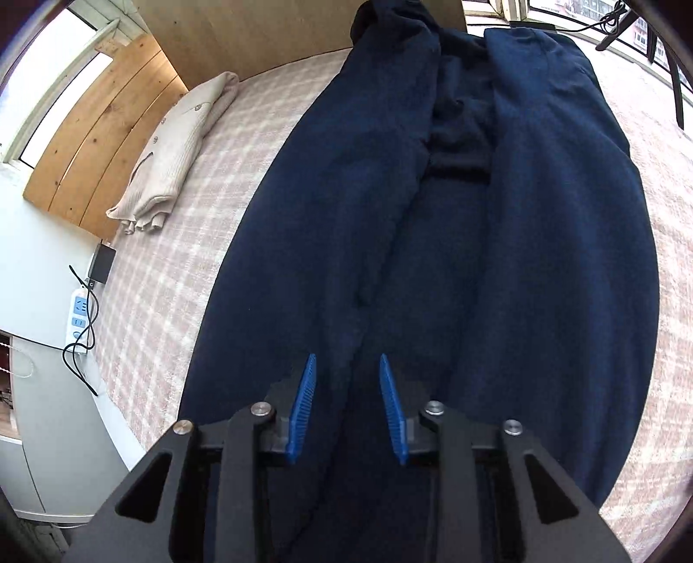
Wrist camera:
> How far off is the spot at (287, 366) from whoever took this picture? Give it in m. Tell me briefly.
Close to 0.133 meters.
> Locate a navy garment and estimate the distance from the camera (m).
(498, 243), 0.117 meters
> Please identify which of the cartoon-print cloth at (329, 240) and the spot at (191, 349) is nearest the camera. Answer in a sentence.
I don't see any cartoon-print cloth in this image.
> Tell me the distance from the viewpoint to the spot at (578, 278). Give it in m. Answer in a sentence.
It's roughly 0.091 meters from the lens.
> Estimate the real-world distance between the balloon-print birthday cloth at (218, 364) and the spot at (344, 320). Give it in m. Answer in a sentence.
I don't see a balloon-print birthday cloth.
